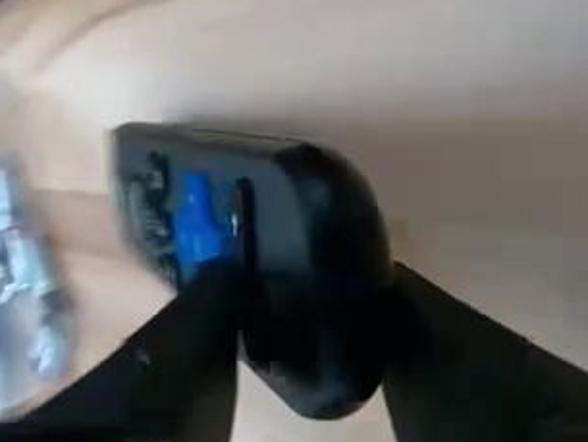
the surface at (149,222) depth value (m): 0.156
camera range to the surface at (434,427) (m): 0.083
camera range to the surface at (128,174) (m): 0.168
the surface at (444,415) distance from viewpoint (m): 0.080
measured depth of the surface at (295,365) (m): 0.098
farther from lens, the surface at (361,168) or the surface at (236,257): surface at (361,168)
